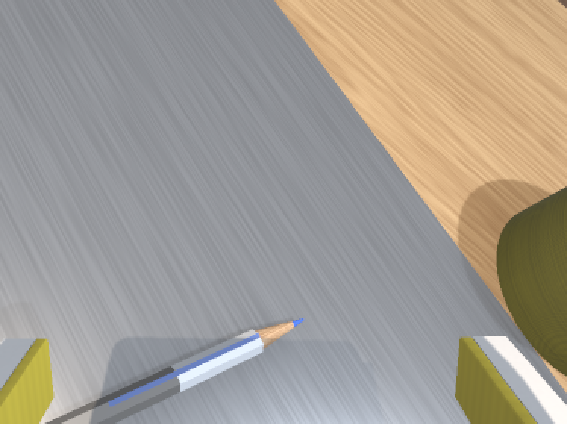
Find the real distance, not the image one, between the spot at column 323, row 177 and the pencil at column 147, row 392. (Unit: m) They're about 0.138m apart.
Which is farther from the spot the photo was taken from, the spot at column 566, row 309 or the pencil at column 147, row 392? I think the spot at column 566, row 309.
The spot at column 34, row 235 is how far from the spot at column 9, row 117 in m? Roughly 0.058m in a straight line.
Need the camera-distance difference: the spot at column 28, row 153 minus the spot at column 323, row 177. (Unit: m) I'd say -0.056m.
